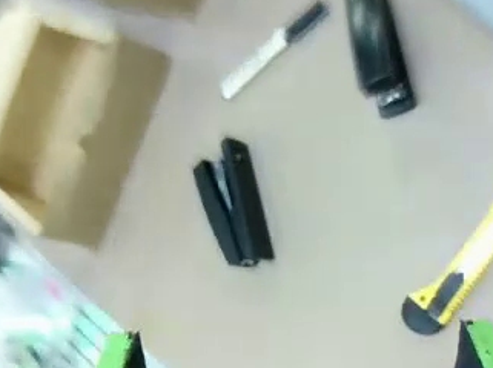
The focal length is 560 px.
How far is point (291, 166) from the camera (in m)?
0.515
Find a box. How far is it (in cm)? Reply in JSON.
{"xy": [46, 124], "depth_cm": 73.1}
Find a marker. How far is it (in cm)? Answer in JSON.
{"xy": [314, 17], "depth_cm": 52.1}
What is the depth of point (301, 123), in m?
0.516
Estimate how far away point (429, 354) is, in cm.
40.9
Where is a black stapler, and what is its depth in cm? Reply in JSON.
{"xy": [224, 180], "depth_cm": 52.9}
